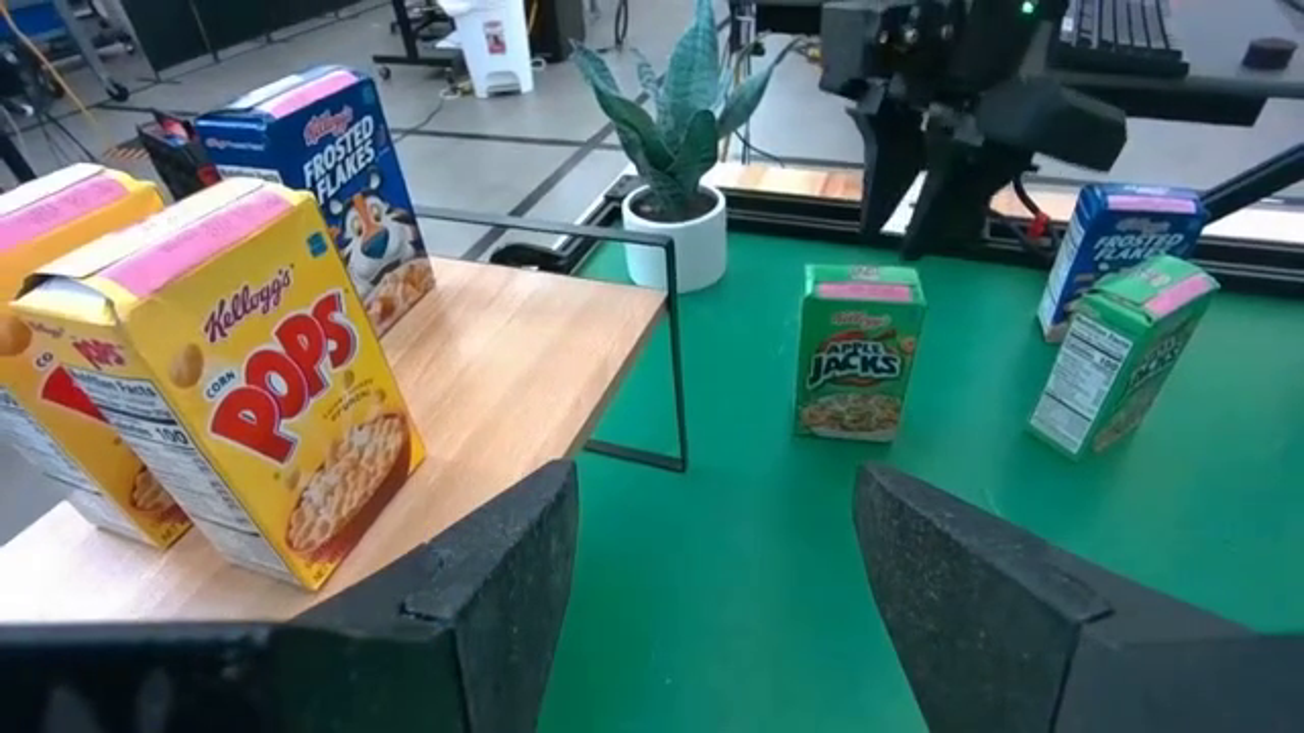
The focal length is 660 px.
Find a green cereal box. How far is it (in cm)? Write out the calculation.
Position in the image: (862, 304)
Opposite edges: (798, 348), (914, 356)
Span in the image = sqrt((914 - 798)**2 + (356 - 348)**2) = 116 px
Physical span ~ 7.3 cm
Distance from the camera = focal length * physical span / span in the image = 660 * 7.3 / 116 = 41.5 cm
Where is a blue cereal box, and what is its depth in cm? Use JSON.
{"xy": [296, 135], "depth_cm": 28.6}
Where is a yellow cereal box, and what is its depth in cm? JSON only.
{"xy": [196, 314], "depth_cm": 18.3}
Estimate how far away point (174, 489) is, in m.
0.21
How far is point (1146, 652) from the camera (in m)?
0.05
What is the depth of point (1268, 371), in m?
0.51
